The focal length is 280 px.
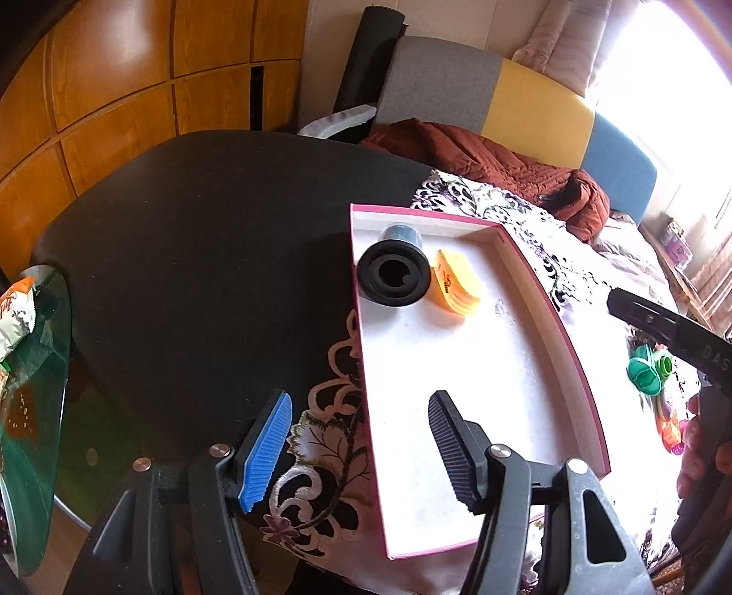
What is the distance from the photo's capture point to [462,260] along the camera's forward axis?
9.70 inches

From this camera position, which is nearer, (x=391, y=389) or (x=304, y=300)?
(x=391, y=389)

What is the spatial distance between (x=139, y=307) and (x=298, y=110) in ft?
4.479

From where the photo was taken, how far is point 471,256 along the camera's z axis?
29.2 cm

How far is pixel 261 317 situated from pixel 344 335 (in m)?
0.069

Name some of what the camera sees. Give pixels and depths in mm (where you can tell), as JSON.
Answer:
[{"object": "black round table", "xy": [206, 256], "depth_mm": 250}, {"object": "glass side table", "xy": [32, 366]}, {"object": "pink-rimmed white box", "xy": [578, 366], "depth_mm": 187}, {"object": "black cylindrical cap", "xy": [394, 273], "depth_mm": 215}]

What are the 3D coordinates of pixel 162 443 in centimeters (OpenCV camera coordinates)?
(-13.7, 8.5, 14.5)

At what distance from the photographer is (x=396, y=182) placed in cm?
38.3

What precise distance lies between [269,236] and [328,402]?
0.611ft

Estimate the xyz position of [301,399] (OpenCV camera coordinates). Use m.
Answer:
(-0.039, 0.053, 0.179)

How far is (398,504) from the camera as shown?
0.142 meters

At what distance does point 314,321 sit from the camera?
219 mm

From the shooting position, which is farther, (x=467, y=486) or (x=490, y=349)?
(x=490, y=349)

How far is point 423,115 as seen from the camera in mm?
763

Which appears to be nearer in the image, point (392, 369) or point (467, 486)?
point (467, 486)

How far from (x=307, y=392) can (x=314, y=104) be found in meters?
1.431

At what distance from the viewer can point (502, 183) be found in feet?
1.822

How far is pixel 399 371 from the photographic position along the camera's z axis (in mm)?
197
